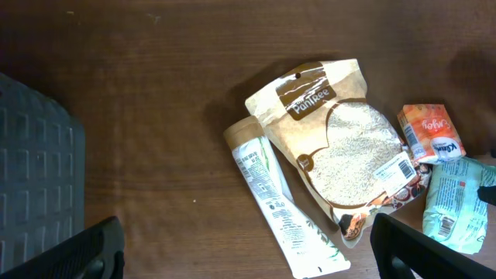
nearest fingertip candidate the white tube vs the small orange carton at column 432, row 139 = The white tube
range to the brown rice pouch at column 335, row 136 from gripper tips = 10.4 in
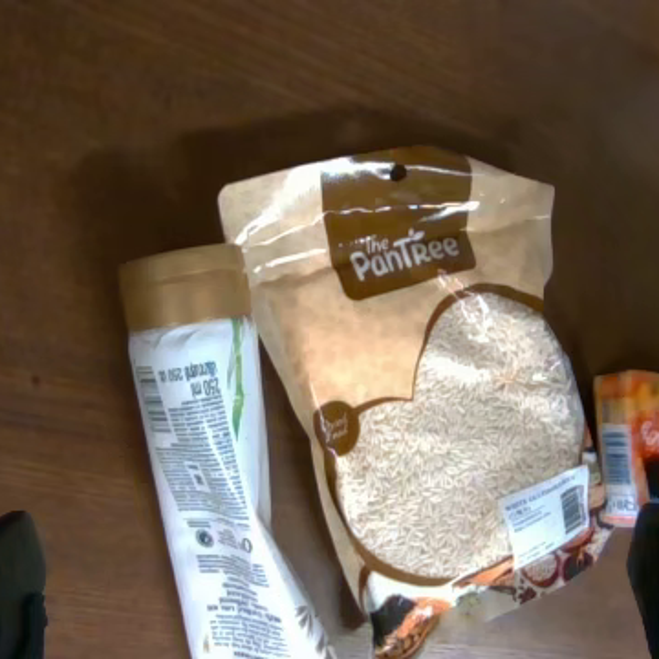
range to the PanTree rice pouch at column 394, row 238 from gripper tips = 7.7 in
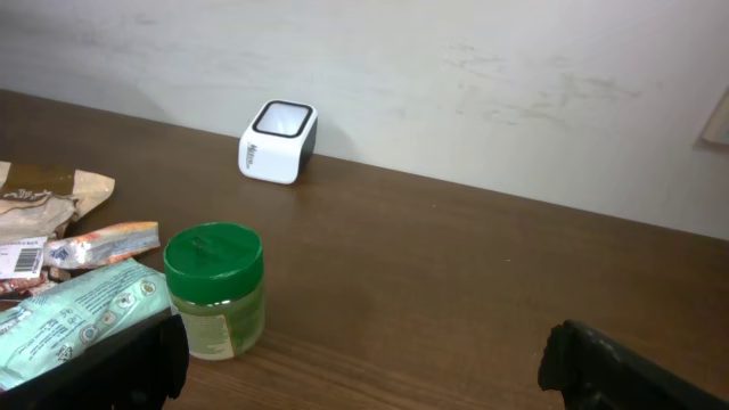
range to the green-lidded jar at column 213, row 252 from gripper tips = 7.6 in
